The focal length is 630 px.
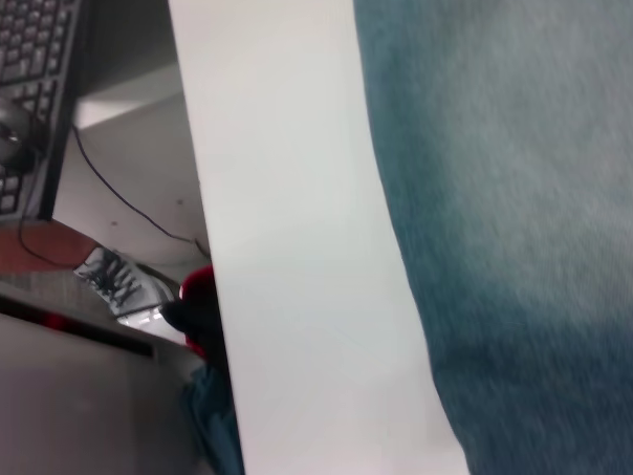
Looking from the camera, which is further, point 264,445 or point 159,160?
point 159,160

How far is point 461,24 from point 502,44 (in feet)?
0.069

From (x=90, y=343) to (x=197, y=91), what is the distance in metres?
0.354

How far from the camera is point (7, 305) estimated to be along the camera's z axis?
0.514 m

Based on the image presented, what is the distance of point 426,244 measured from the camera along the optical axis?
0.799 ft

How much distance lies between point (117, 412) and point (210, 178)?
0.368 metres

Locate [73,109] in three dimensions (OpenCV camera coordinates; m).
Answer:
(-0.243, -0.129, 0.649)

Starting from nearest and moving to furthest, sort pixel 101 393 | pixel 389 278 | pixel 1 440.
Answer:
pixel 389 278, pixel 1 440, pixel 101 393

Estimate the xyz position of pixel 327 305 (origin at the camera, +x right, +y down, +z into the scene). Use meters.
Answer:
(0.005, 0.028, 0.259)

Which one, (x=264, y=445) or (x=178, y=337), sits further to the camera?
(x=178, y=337)

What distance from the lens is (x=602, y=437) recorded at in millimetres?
202

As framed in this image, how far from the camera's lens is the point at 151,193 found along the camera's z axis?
765mm

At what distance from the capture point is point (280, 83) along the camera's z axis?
30.5 centimetres

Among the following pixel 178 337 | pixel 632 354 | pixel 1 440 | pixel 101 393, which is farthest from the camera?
pixel 178 337

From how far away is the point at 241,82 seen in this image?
0.315 m

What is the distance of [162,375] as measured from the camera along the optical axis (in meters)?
0.684

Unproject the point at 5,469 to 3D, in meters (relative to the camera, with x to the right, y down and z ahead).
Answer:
(-0.215, 0.160, 0.447)

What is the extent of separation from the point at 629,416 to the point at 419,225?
97 millimetres

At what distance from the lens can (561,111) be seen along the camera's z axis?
0.790 feet

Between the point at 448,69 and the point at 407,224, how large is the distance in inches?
2.74

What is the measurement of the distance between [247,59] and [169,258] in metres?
0.662

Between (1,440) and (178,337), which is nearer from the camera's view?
(1,440)

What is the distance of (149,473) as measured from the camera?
59.1cm
